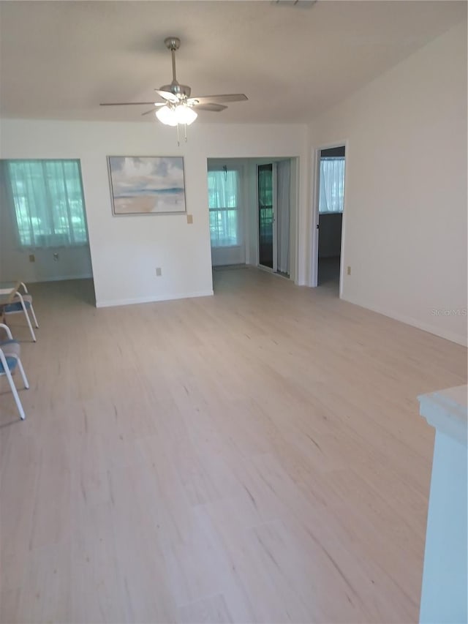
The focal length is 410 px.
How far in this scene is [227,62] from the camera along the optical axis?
3506mm

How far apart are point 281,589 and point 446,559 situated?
97 centimetres

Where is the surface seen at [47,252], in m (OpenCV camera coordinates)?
(-3.47, -1.10, 7.59)

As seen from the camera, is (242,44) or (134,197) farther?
(134,197)

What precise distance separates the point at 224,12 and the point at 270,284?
14.3 feet

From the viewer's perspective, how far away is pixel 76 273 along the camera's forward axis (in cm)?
789

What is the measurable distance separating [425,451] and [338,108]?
177 inches

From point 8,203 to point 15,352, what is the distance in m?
5.40

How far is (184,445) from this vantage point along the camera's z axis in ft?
7.97

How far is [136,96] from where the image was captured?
4.32 meters

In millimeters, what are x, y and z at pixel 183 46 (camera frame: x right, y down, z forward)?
(-390, -2036, 3125)

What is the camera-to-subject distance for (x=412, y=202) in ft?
13.8

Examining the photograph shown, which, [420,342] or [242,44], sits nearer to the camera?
[242,44]

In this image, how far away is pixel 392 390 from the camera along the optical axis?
119 inches

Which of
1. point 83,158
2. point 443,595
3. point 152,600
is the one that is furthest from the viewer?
point 83,158

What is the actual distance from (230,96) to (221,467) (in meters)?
2.63

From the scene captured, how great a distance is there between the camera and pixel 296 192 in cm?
629

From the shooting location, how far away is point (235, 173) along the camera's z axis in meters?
8.22

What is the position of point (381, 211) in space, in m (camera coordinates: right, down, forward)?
(1.70, -1.16, 4.70)

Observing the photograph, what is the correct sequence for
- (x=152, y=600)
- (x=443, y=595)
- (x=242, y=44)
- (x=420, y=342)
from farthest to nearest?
(x=420, y=342), (x=242, y=44), (x=152, y=600), (x=443, y=595)

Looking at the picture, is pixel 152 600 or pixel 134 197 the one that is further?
pixel 134 197

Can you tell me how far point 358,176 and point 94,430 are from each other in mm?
4201

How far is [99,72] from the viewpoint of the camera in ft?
11.8
